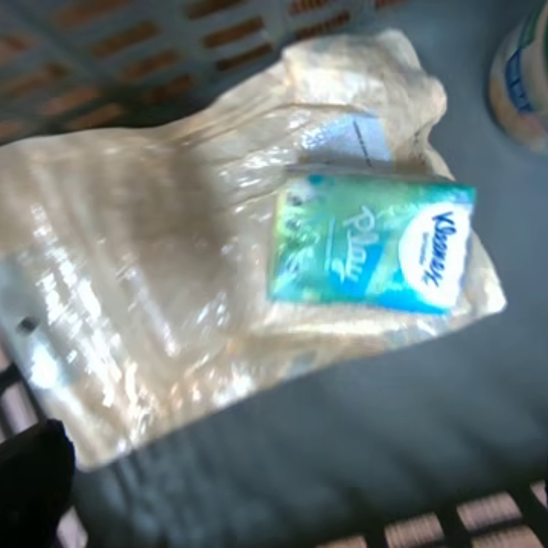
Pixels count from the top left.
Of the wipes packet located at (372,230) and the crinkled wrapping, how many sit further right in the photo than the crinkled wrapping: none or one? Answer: one
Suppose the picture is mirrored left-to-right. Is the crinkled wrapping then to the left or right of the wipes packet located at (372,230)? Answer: right
